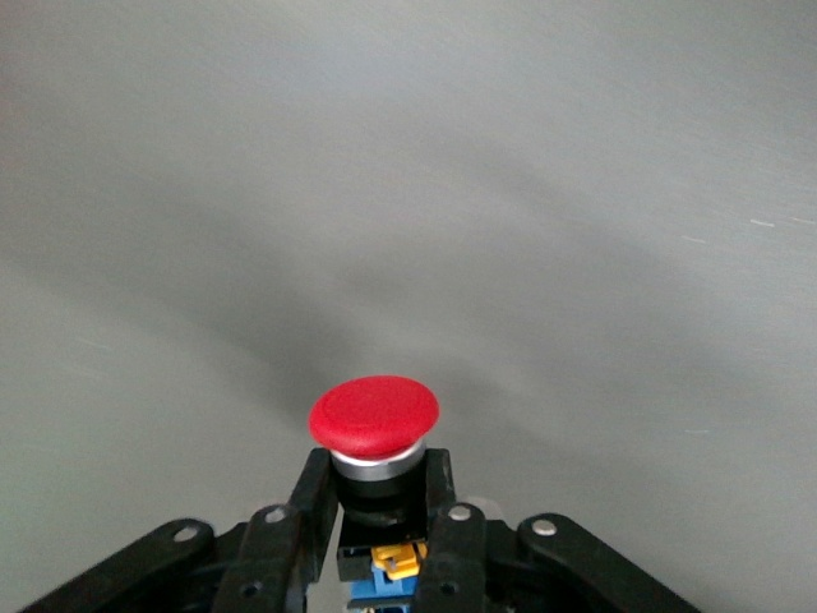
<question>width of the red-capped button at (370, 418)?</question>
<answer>1.5 inches</answer>
